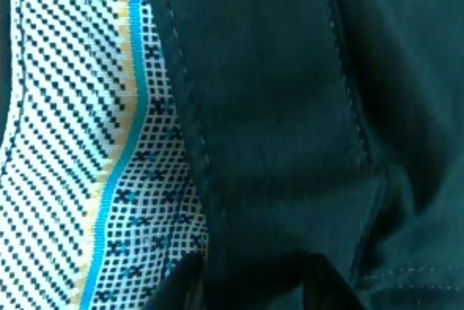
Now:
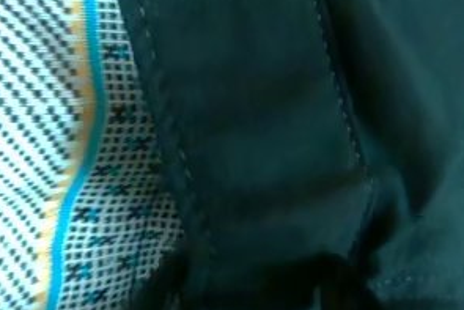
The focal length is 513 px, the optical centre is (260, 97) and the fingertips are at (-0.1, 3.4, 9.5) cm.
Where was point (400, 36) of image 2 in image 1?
[412, 44]
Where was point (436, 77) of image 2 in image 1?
[447, 83]
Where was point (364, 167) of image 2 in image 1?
[371, 164]
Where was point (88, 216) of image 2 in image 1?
[128, 198]
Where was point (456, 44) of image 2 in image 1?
out of view
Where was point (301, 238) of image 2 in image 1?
[310, 226]
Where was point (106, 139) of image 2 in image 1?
[146, 127]
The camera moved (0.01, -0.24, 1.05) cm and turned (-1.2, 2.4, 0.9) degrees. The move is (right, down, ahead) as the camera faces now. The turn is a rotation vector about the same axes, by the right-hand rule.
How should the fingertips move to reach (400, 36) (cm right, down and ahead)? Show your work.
Same point in image 1: (412, 44)
Lens distortion: small
With the camera's turn undone = (412, 44) rotated by (1.2, -2.4, -0.9) degrees = (388, 32)
Disparity in x = 388 − 400 = -12 px
Pixels from centre = 388 − 260 = 128 px
Depth = (focal length × move right − pixels from centre × move ahead) / disparity = (513 × 0.01 − 128 × 1.05) / (-12) = (5.13 − 134.4) / (-12) = -129.27 / (-12) = 10.8 cm
Right of the camera = (x − centre x) × depth / focal length = (400 − 260) × 10.8 / 513 = 2.9 cm
Down from the camera = (y − centre y) × depth / focal length = (36 − 97) × 10.8 / 513 = -1.3 cm
Offset = (right, down, depth) − fingertips = (2.9, -1.3, 10.8) − (-0.1, 3.4, 9.5) = (3.0, -4.7, 1.3) cm
Between the fingers? no
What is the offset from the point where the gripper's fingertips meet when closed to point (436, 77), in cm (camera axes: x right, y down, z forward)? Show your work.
Same point in image 1: (447, 83)
Lens distortion: small
With the camera's turn undone = (447, 83) rotated by (1.2, -2.4, -0.9) degrees = (423, 70)
Disparity in x = 423 − 436 = -13 px
Pixels from centre = 423 − 260 = 163 px
Depth = (focal length × move right − pixels from centre × move ahead) / disparity = (513 × 0.01 − 163 × 1.05) / (-13) = (5.13 − 171.15) / (-13) = -166.02 / (-13) = 12.8 cm
Right of the camera = (x − centre x) × depth / focal length = (436 − 260) × 12.8 / 513 = 4.4 cm
Down from the camera = (y − centre y) × depth / focal length = (77 − 97) × 12.8 / 513 = -0.5 cm
Offset = (right, down, depth) − fingertips = (4.4, -0.5, 12.8) − (-0.1, 3.4, 9.5) = (4.5, -3.9, 3.3) cm
Between the fingers? no
